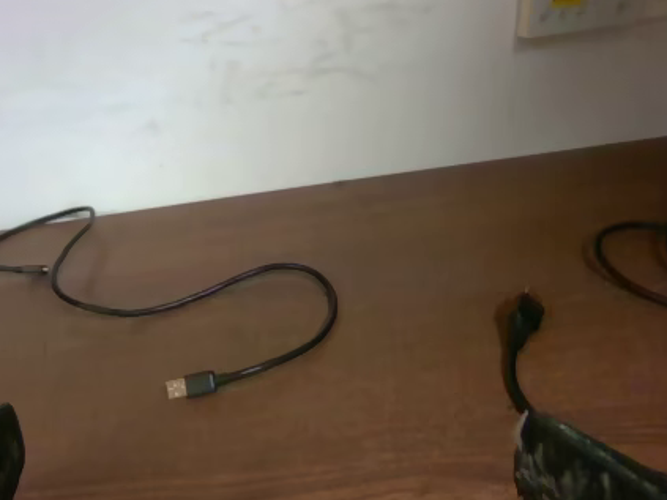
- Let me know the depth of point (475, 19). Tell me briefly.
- 0.574 m from the camera.
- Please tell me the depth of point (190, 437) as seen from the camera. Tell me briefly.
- It's roughly 0.307 m from the lens.
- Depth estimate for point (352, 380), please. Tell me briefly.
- 0.343 m or so.
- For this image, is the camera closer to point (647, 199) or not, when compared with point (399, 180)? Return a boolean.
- True
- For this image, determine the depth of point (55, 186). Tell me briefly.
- The camera is 0.571 m from point (55, 186).
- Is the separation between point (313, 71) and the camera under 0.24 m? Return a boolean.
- False
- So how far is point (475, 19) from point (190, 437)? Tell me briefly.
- I'd say 0.513 m.
